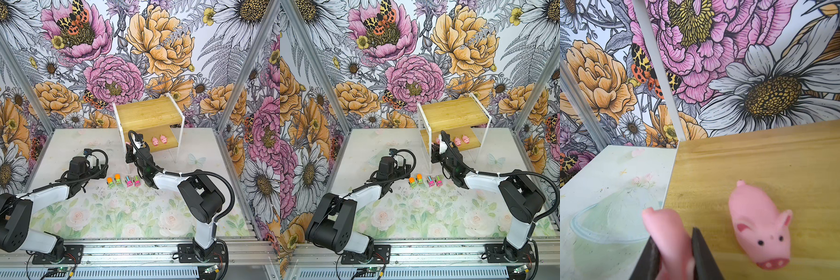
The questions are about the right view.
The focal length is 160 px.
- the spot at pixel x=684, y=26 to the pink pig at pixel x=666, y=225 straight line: 0.375 meters
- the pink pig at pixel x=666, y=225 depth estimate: 0.077 meters
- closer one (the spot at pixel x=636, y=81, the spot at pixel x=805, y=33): The spot at pixel x=805, y=33
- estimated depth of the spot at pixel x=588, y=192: 0.413 meters
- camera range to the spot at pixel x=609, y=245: 0.282 meters
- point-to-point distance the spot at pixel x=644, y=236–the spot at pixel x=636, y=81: 0.384 meters
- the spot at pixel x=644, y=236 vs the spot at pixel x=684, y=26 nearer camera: The spot at pixel x=644, y=236
